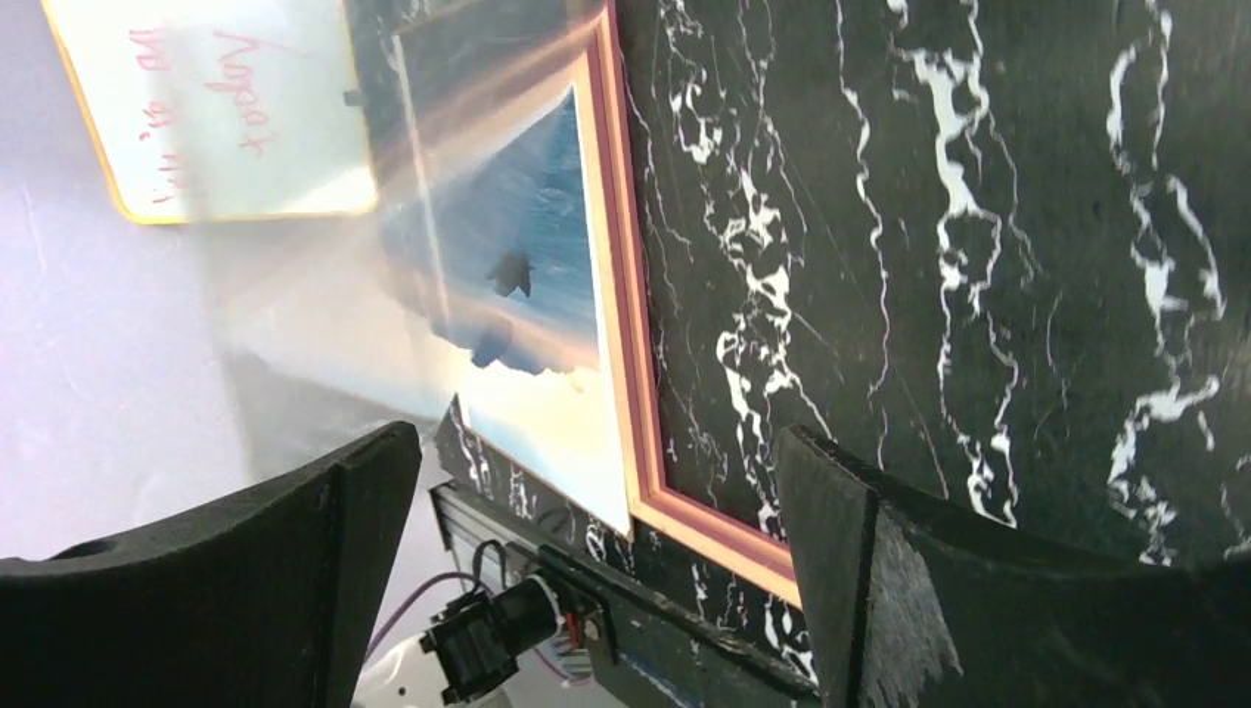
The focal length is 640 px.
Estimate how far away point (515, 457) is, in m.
0.637
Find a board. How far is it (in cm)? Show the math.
Position in the image: (214, 81)
Endpoints: (83, 113), (356, 98)
Span in the image = √((356 − 83)² + (113 − 98)²) = 273 px
Real span ≈ 27.1 cm
Distance = focal length × real span ÷ span in the image = 640 × 27.1 ÷ 273 = 63.5 cm
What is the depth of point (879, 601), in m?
0.091
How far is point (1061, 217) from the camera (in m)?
0.216
